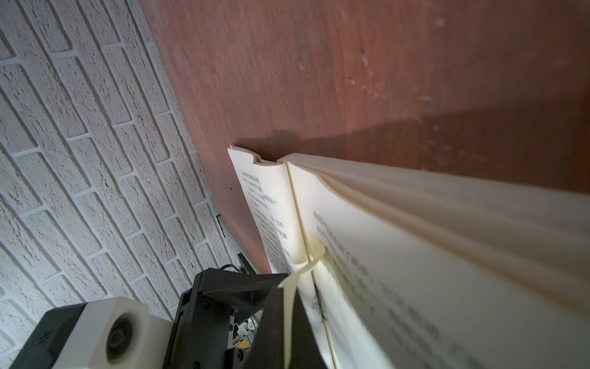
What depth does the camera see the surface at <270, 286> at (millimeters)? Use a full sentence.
The camera is separated from the surface at <270, 286> by 197 mm.
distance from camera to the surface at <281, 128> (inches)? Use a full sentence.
In this image, the depth of the surface at <281, 128> is roughly 5.1 in.
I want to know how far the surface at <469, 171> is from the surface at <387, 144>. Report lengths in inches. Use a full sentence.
The direct distance between the surface at <469, 171> and the surface at <387, 144> works out to 0.9 in.
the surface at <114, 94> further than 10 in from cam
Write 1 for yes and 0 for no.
1
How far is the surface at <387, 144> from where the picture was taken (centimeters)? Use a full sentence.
The distance between the lens and the surface at <387, 144> is 7.2 cm.
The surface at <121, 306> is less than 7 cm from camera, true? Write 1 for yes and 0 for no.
0
